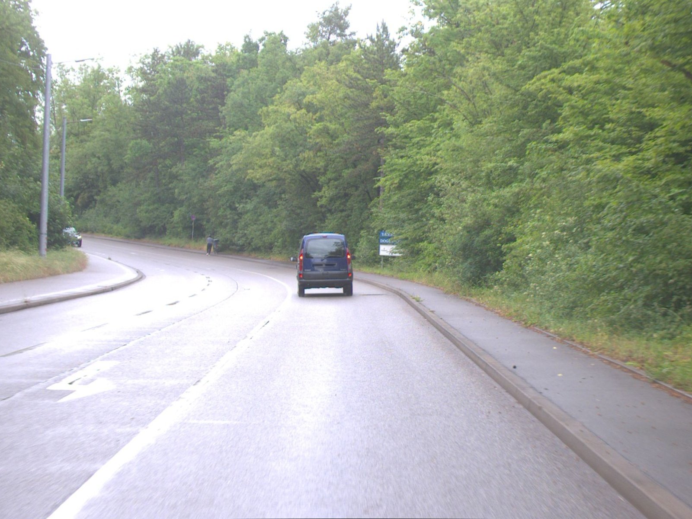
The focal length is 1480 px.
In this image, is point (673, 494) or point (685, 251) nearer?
point (673, 494)

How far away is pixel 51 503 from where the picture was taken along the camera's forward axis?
847 cm

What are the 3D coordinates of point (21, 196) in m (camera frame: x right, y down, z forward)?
(-13.99, -2.69, 63.90)

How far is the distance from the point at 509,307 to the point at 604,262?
750 cm

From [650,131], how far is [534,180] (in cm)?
1156

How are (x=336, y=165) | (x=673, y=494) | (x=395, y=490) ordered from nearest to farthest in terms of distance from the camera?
(x=673, y=494) → (x=395, y=490) → (x=336, y=165)

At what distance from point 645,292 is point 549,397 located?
8.76 m

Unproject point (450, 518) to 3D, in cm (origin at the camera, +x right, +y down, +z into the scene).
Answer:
(57, 141, 813)

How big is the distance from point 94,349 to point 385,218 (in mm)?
55616

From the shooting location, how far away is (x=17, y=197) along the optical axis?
208ft

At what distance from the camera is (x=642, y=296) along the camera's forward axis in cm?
2152

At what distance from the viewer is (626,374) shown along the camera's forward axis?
16040 mm

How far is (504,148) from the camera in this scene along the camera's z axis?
42920 mm

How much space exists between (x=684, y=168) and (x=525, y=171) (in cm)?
1531

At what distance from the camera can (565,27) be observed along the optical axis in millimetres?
40091

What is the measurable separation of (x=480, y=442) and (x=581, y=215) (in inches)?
643

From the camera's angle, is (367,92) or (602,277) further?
(367,92)

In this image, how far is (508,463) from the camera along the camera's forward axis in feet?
33.6

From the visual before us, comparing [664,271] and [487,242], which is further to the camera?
[487,242]

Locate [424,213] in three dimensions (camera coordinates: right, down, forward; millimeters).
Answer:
(3378, -1989, 63491)

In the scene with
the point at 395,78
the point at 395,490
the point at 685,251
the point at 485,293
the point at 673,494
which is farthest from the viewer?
the point at 395,78

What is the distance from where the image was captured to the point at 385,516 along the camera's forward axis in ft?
26.8

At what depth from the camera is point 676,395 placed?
13.8 metres
